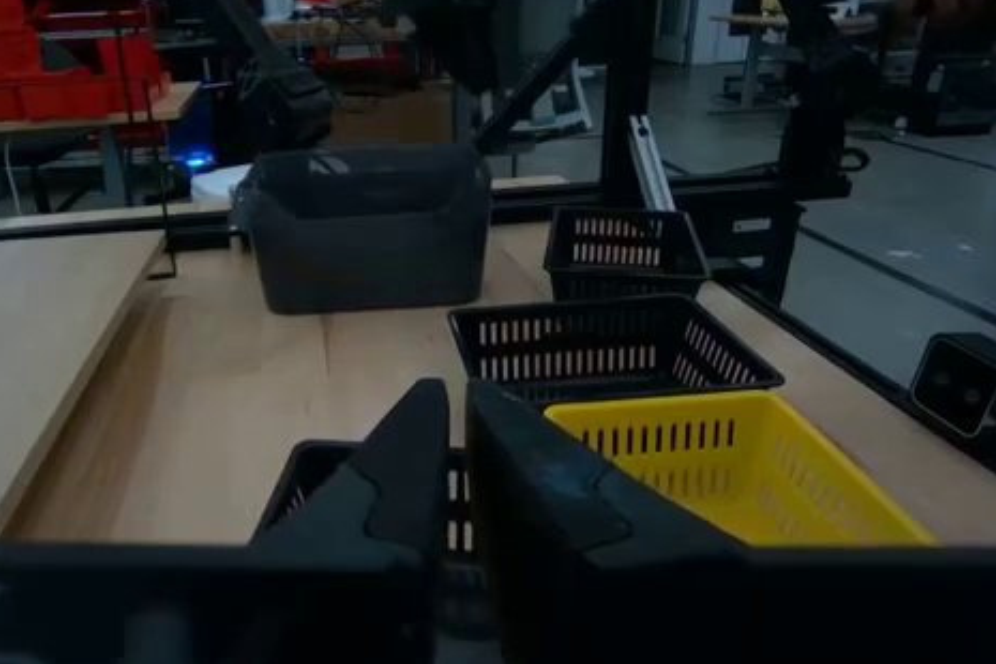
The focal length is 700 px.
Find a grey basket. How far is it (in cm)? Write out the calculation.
Location: (348, 236)
Opposite edges: (250, 233), (487, 225)
Size in pixels = √((487 − 250)² + (233 − 225)²) = 237 px
True size ≈ 18.6 cm
Depth = focal length × true size / size in pixels = 700 × 18.6 / 237 = 54.9 cm
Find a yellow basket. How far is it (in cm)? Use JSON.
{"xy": [725, 450], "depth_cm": 33.3}
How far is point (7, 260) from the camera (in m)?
0.58
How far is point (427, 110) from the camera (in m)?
2.44
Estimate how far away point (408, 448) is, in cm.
7.9
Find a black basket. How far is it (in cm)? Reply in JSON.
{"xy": [624, 253], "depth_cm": 61.7}
